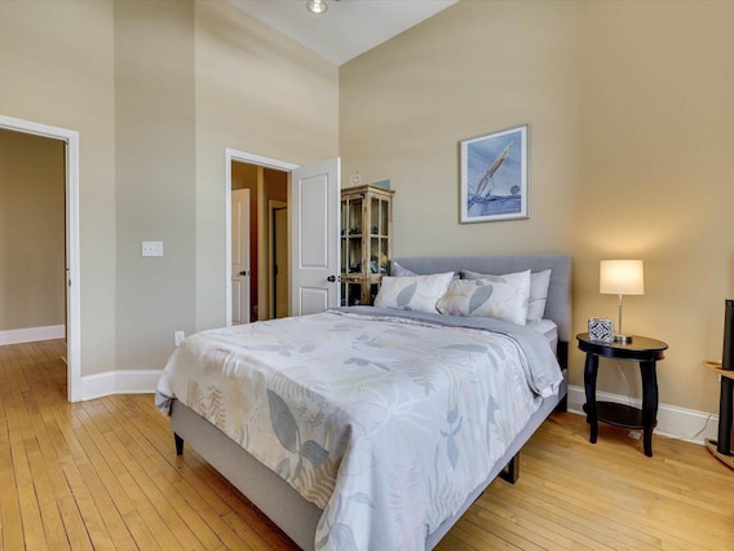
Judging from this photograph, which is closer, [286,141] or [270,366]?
[270,366]

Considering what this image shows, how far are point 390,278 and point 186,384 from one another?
176cm

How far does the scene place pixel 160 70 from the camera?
313 centimetres

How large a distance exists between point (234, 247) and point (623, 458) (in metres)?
4.91

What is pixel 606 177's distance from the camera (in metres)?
2.53

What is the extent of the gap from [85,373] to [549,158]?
4069 millimetres

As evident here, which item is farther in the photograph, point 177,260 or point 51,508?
point 177,260

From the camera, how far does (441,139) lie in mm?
3413

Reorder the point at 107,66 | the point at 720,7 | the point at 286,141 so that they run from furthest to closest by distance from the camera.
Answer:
the point at 286,141 > the point at 107,66 > the point at 720,7

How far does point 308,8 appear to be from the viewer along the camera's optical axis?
3.18 m

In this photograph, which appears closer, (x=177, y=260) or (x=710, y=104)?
(x=710, y=104)

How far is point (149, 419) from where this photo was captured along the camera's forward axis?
8.33 ft

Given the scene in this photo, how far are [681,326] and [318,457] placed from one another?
2.49 m

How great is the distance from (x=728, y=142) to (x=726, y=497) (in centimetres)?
194

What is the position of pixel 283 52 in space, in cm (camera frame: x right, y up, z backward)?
(-90, 241, -388)

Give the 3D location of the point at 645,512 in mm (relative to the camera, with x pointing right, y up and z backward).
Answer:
(1243, -1058, -1586)

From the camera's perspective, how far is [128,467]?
1.94 m

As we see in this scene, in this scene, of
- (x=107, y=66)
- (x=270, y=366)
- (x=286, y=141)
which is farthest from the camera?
(x=286, y=141)

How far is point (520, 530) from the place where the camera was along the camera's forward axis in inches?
58.2

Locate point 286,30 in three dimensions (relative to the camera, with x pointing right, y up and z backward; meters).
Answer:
(-0.85, 2.59, -3.79)

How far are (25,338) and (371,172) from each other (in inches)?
198

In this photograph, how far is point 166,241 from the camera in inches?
125

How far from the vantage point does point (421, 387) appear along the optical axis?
3.89 feet
